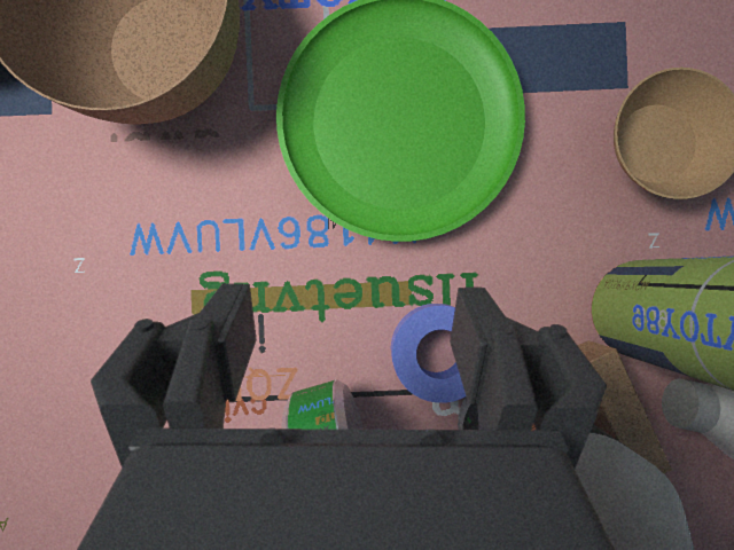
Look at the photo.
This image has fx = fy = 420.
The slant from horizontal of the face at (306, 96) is 19°.
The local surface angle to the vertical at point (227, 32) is 4°.
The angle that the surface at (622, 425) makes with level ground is 0°.
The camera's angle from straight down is 0°.
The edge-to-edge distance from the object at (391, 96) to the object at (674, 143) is 5.2cm.
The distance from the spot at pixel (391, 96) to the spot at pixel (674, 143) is 19.1cm.
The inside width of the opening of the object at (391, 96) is 15.4cm.
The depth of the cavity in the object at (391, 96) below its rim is 1.2cm.
